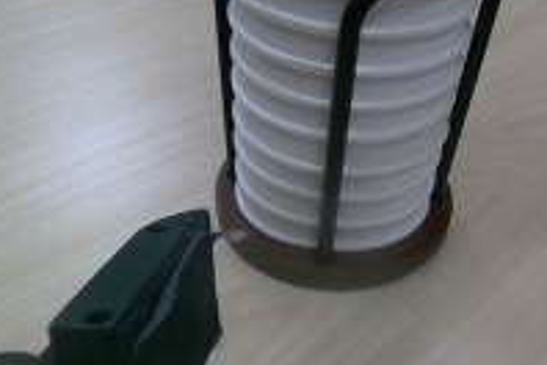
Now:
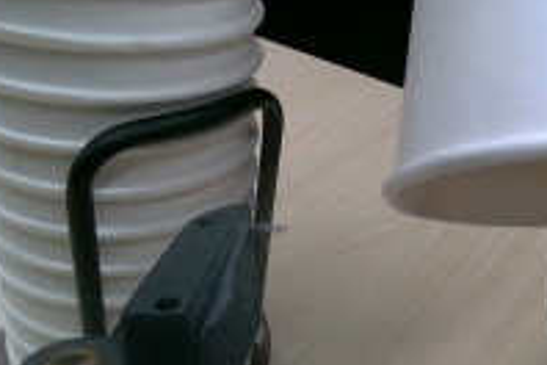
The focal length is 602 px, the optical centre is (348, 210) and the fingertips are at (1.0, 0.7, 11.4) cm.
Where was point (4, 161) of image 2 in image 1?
[275, 1]
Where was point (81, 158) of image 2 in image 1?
out of view
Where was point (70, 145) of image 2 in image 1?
out of view
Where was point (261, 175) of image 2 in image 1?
[476, 32]
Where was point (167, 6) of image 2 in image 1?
out of view
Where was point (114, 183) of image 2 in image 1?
[374, 23]
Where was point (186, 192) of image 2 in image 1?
[425, 38]
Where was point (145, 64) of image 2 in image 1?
out of view
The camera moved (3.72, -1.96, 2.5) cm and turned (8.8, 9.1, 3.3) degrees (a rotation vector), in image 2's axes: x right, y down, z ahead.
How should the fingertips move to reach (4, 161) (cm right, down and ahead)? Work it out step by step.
Same point in image 1: (275, 1)
Lens distortion: small
Without the rotation = (275, 1) rotated by (-8.8, -9.1, -3.3) degrees = (171, 102)
Disparity in x = 171 - 4 = 167 px
Pixels from centre = 171 - 348 = -177 px
Depth = (focal length * move right - pixels from centre * move ahead) / disparity = (602 * 3.72 - (-177) * 2.5) / 167 = (2239.44 - (-442.5)) / 167 = 2681.94 / 167 = 16.1 cm
Right of the camera = (x - centre x) * depth / focal length = (4 - 348) * 16.1 / 602 = -9.2 cm
Down from the camera = (y - centre y) * depth / focal length = (161 - 210) * 16.1 / 602 = -1.3 cm
Offset = (right, down, depth) - fingertips = (-9.2, -1.3, 16.1) - (1.0, 0.7, 11.4) = (-10.2, -2.0, 4.7) cm
Between the fingers? no
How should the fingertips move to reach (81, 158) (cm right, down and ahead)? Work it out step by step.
Same point in image 1: out of view, so can't triangulate
Estimated depth: about 14.3 cm
Right of the camera = (x - centre x) * depth / focal length = (81 - 348) * 14.3 / 602 = -6.3 cm
Down from the camera = (y - centre y) * depth / focal length = (158 - 210) * 14.3 / 602 = -1.2 cm
Offset = (right, down, depth) - fingertips = (-6.3, -1.2, 14.3) - (1.0, 0.7, 11.4) = (-7.3, -1.9, 2.9) cm
Between the fingers? no
